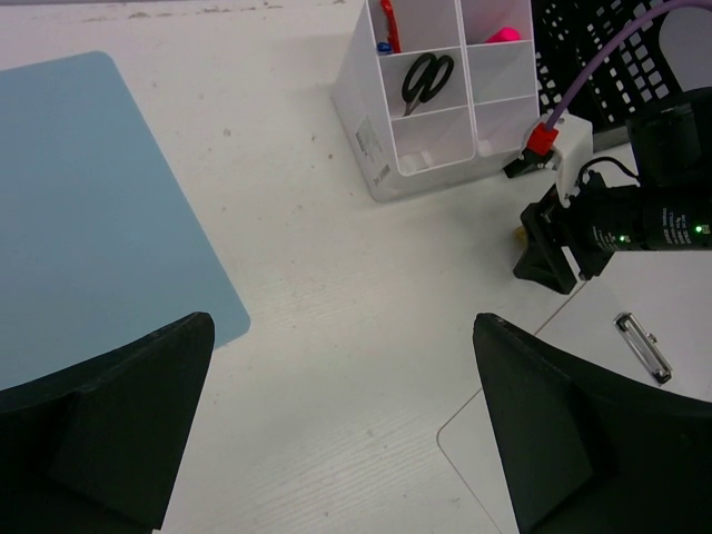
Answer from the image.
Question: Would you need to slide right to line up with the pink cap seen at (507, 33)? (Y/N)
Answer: Y.

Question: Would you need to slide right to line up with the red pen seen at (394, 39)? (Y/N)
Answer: Y.

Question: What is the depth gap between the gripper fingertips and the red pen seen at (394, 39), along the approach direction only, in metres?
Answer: Something like 0.348 m.

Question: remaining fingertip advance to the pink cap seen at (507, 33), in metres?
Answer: Looks like 0.395 m.

